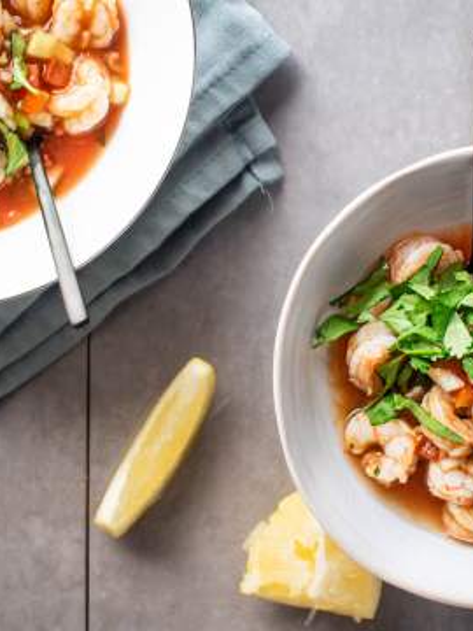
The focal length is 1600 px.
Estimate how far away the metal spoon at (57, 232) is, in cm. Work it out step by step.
Opposite edges: (28, 141), (80, 326)
Actual span parallel to the image plane ≈ 6.7 cm
Span in the image = sqrt((80 - 28)^2 + (326 - 141)^2) = 192 px
Distance = focal length * actual span / span in the image = 1600 * 6.7 / 192 = 55.8 cm
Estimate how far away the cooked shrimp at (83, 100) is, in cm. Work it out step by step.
Opposite edges: (79, 56), (79, 135)
Actual span parallel to the image plane ≈ 2.8 cm
Span in the image = 135 - 56 = 79 px
Distance = focal length * actual span / span in the image = 1600 * 2.8 / 79 = 56.7 cm
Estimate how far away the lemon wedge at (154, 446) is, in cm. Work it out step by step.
Opposite edges: (209, 361), (107, 534)
Actual span parallel to the image plane ≈ 7.7 cm
Span in the image = sqrt((209 - 107)^2 + (534 - 361)^2) = 201 px
Distance = focal length * actual span / span in the image = 1600 * 7.7 / 201 = 61.3 cm
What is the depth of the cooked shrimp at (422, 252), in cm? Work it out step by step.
Opposite edges: (388, 275), (462, 253)
Actual span parallel to the image plane ≈ 2.8 cm
Span in the image = sqrt((462 - 388)^2 + (275 - 253)^2) = 77 px
Distance = focal length * actual span / span in the image = 1600 * 2.8 / 77 = 58.2 cm
